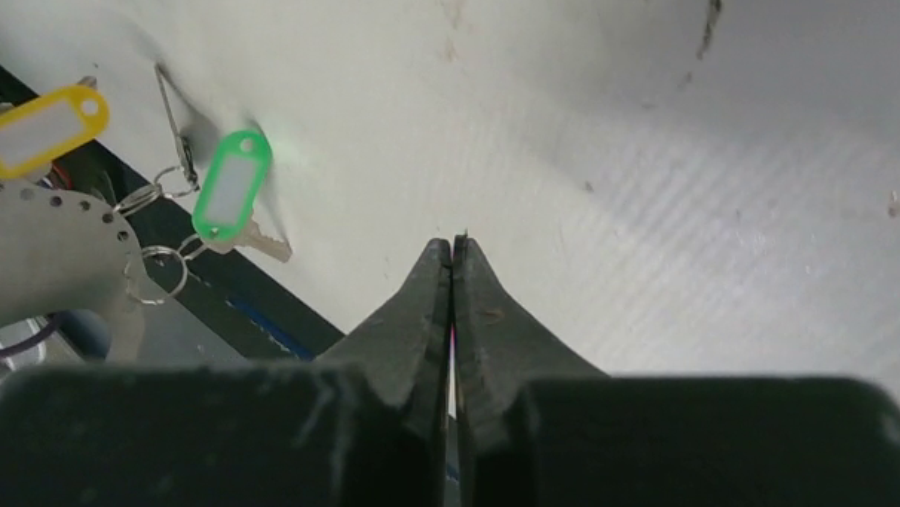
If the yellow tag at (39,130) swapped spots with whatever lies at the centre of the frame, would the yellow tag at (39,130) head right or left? Right
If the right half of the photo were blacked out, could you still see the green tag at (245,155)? Yes
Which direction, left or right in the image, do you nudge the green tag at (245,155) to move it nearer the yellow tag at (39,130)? Left
